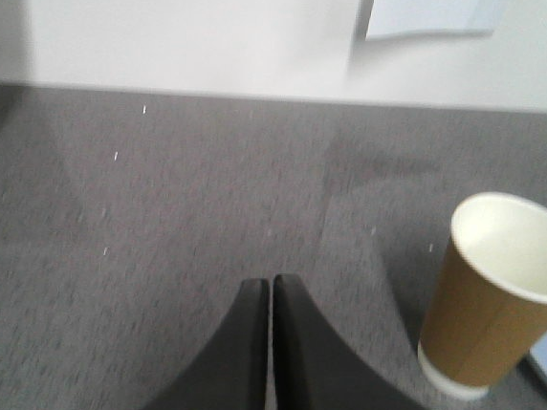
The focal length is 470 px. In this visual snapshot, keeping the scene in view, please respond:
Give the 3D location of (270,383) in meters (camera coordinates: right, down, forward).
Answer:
(-0.002, 0.128, 0.342)

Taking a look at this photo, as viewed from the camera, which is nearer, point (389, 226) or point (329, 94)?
point (389, 226)

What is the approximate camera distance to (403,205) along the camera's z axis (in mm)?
526

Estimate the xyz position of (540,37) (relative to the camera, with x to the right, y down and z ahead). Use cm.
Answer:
(35.6, -22.3, 62.6)

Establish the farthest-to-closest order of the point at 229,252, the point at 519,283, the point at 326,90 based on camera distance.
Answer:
1. the point at 326,90
2. the point at 229,252
3. the point at 519,283

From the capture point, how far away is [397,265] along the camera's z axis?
1.496 ft

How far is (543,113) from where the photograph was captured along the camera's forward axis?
713 millimetres

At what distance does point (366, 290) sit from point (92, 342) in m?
0.233

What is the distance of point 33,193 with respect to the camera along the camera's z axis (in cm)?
47.9

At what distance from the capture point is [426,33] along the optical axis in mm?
621

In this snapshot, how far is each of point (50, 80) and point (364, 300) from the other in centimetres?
52.8

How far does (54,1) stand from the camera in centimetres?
58.6

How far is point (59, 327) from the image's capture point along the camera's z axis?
36.6cm

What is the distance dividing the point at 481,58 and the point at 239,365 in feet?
2.225

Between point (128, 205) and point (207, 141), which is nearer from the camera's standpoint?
point (128, 205)

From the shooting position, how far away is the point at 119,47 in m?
0.631

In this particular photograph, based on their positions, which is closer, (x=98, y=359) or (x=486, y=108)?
(x=98, y=359)

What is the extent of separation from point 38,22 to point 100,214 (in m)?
0.313

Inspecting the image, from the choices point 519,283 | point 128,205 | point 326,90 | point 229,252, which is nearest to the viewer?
point 519,283

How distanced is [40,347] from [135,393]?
0.270 ft

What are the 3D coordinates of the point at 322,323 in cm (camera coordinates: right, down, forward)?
(1.0, 2.3, 9.3)

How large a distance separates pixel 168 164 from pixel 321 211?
0.185 meters

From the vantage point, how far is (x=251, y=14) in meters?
0.605
